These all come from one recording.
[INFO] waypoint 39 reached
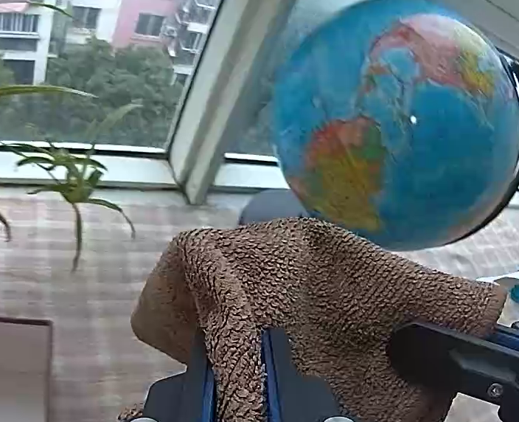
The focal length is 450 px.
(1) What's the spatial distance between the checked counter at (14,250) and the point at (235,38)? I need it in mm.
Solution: approx. 313 millimetres
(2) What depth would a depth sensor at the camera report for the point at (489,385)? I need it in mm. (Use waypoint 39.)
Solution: approx. 117 millimetres
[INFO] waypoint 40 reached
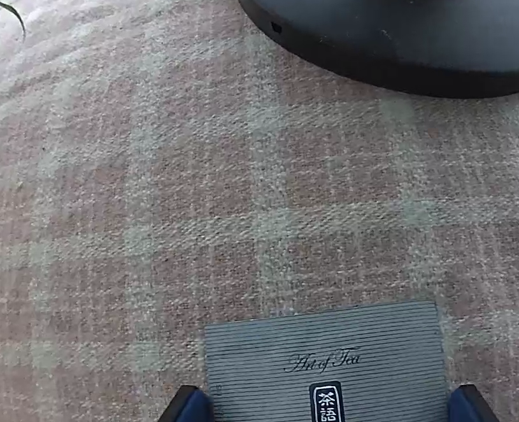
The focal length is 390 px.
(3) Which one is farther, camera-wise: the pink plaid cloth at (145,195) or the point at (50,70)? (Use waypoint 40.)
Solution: the point at (50,70)
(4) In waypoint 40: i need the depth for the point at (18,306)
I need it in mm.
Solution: approx. 149 millimetres
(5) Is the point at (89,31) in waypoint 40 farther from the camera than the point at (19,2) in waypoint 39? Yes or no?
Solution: no
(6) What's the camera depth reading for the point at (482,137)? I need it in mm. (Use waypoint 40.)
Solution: approx. 139 millimetres
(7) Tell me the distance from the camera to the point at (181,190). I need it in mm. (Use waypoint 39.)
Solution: approx. 570 millimetres
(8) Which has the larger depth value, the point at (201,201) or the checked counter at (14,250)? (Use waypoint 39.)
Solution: the point at (201,201)
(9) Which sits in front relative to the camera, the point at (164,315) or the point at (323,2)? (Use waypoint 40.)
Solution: the point at (164,315)
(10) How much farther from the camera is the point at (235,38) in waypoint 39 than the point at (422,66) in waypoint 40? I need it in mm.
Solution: 281 millimetres
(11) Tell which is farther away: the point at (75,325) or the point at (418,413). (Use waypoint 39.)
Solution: the point at (75,325)
